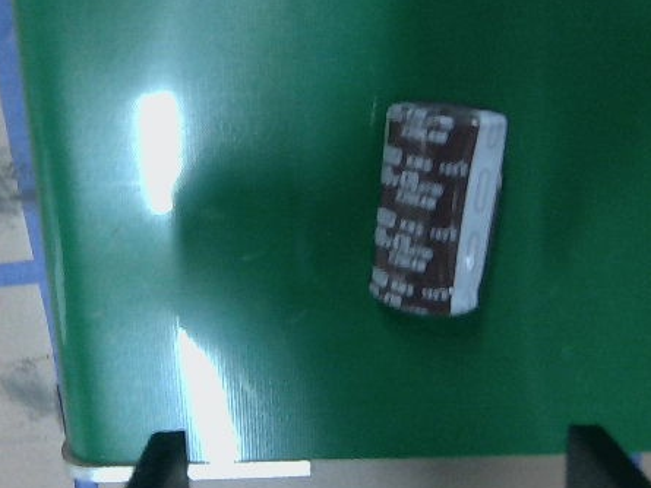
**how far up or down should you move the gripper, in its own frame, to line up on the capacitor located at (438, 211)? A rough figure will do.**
5 cm up

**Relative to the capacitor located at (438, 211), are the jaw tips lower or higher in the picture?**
lower

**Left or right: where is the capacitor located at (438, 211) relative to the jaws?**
right

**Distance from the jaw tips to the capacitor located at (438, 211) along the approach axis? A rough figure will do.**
3 cm

